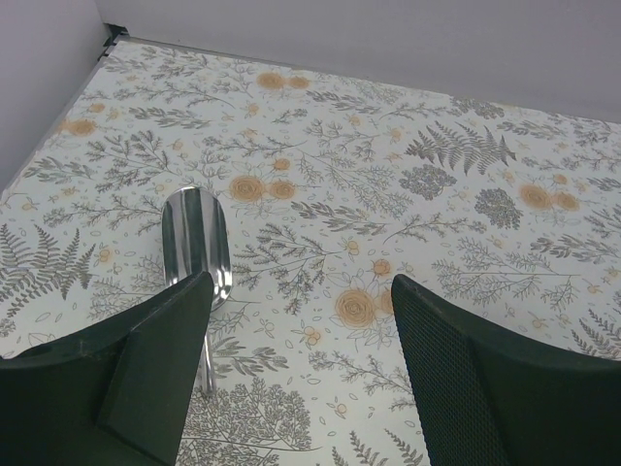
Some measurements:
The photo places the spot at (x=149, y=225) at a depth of 39.7 centimetres.
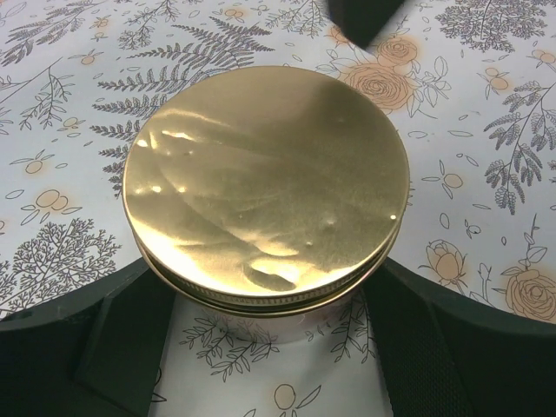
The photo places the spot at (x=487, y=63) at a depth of 22.1 centimetres.
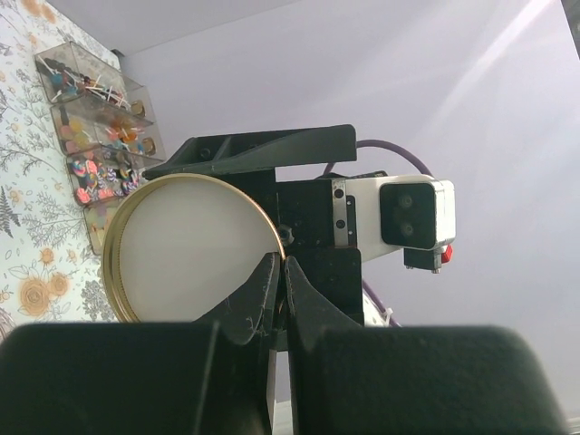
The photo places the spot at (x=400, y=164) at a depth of 77.9 centimetres.
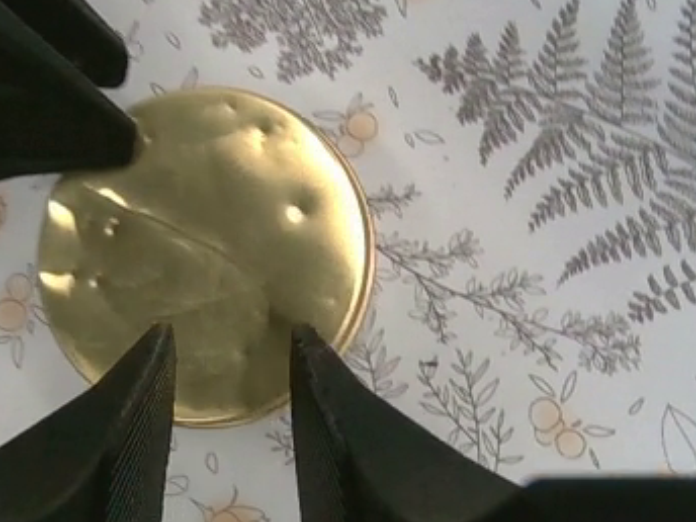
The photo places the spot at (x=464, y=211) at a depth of 25.5 centimetres.
